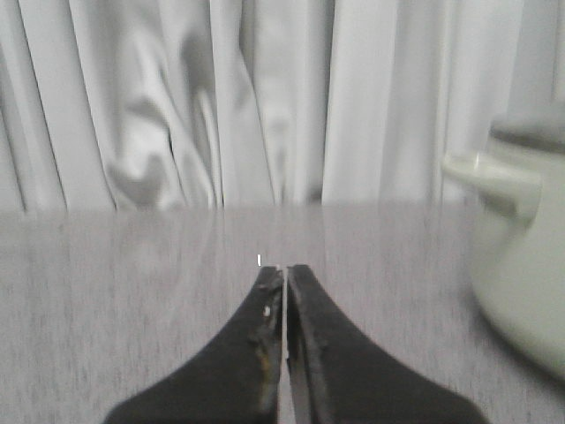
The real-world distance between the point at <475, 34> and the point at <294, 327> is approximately 616 mm.
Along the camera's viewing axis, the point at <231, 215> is 614 mm out.
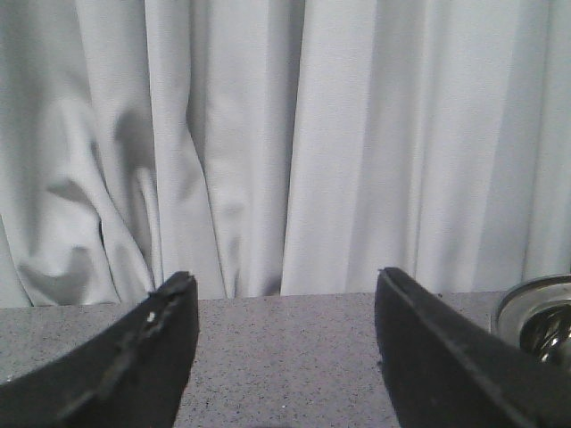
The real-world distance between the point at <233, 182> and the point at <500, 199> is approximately 339 mm.
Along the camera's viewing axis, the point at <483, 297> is 594 mm out.
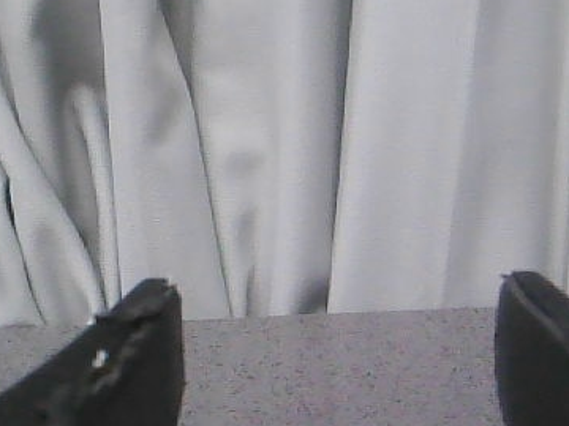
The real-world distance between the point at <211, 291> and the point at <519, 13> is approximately 298 mm.
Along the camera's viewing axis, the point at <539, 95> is 543 mm out.
